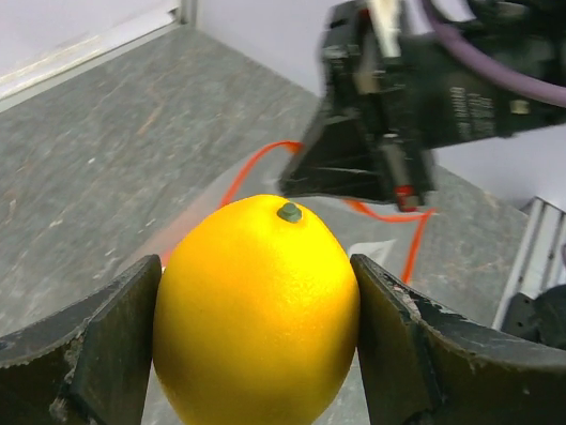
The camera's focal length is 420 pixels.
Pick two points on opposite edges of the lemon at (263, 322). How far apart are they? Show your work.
Physical size ≈ 5.6 cm
Edges: (154, 315), (356, 329)
Size in the image = √((356 − 154)² + (329 − 315)²) = 202 px
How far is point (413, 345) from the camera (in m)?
0.085
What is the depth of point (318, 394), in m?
0.105
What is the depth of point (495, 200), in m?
0.652
